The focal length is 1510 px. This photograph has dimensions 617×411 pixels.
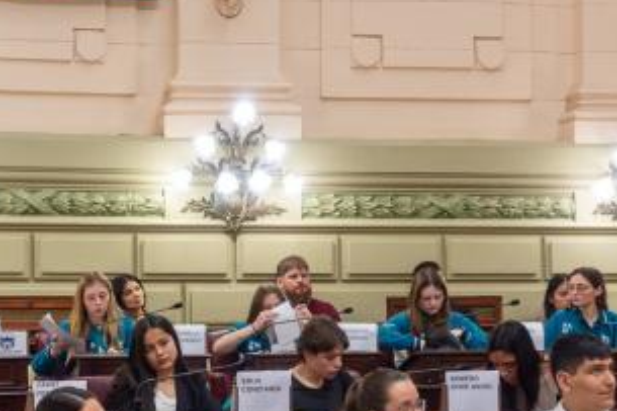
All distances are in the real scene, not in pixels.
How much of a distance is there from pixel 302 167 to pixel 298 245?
2.19 ft

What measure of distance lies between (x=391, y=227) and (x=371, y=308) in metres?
0.73

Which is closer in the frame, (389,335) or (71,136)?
(389,335)

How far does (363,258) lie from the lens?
13.0 meters

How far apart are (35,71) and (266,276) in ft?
8.43

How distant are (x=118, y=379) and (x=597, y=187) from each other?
7270 millimetres

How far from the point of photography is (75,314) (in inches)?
360

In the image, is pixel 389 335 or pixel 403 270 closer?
pixel 389 335

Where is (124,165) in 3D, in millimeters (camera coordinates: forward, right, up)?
(12399, -1518, 336)

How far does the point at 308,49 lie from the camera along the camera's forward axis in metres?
13.0

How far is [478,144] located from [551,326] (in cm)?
352

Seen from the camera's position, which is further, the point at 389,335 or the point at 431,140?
the point at 431,140

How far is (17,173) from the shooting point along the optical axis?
12.1 m

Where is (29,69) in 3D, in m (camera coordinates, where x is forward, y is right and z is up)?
(12.27, -2.29, 1.12)

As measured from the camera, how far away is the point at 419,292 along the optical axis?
9814 millimetres

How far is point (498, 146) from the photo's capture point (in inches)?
524

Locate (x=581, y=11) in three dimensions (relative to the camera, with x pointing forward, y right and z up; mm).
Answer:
(13592, 2380, 1700)

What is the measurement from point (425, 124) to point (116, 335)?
481 cm

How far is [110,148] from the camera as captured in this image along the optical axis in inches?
486

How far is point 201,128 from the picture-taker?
12.4 meters

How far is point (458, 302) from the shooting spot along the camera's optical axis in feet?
43.3
